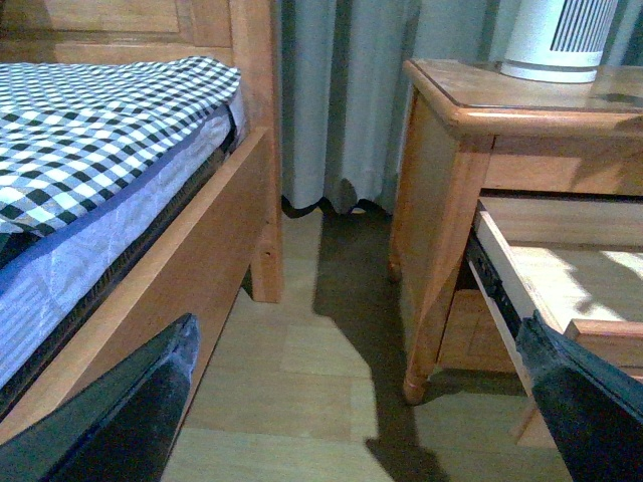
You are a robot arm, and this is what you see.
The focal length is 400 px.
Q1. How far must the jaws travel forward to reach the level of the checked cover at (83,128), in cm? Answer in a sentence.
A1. Ignoring sideways offset, the checked cover at (83,128) is ahead of the fingertips along the approach axis by 25.2 centimeters.

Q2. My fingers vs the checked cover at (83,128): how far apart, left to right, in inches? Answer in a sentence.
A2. The left-right offset of the checked cover at (83,128) with respect to the end effector is 8.0 inches left.

